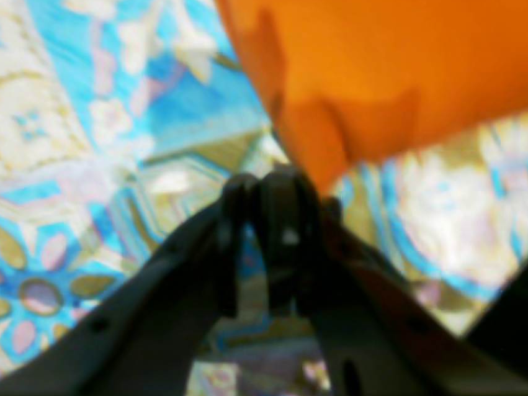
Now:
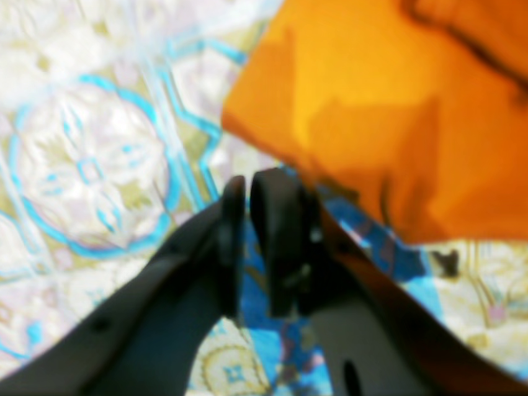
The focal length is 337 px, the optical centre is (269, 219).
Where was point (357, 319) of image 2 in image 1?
on the gripper
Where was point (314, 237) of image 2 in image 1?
on the gripper
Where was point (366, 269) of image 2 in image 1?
on the gripper
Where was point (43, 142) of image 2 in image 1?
out of view
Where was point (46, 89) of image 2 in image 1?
out of view
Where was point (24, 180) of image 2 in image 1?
out of view
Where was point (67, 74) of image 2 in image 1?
out of view
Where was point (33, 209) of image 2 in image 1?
out of view
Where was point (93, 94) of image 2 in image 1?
out of view
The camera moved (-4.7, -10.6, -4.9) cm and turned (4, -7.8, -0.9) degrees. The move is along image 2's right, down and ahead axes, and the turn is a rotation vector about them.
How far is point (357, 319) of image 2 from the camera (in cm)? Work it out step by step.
Match in image 1: it moves with the camera, so can't triangulate
Estimated depth ≈ 7.4 cm
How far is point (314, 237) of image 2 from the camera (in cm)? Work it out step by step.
Match in image 1: it moves with the camera, so can't triangulate
Estimated depth ≈ 9.3 cm
